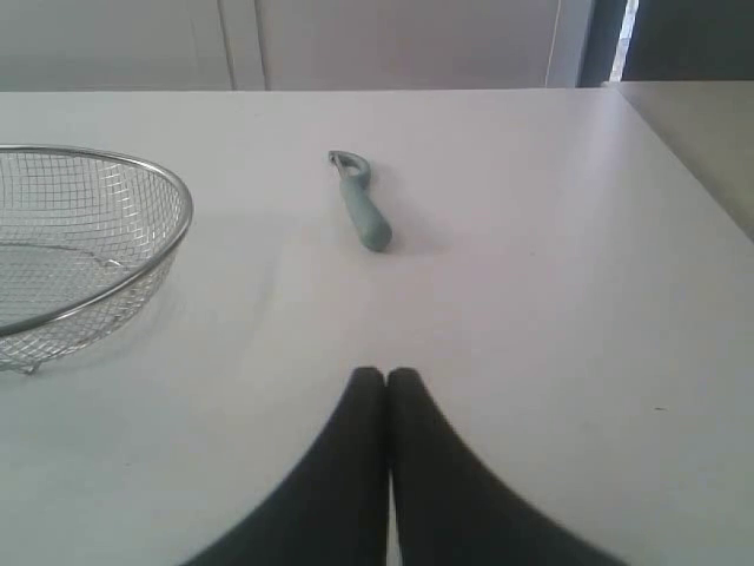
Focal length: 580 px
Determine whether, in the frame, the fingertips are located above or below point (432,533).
above

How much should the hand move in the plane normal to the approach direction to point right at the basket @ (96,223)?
left by 8.3 inches / down by 2.3 inches

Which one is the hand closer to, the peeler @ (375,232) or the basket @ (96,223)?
the peeler

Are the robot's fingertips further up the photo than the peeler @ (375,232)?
no

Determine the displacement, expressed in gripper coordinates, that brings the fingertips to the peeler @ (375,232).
right by 0.1 inches / down by 2.4 inches / forward by 12.2 inches

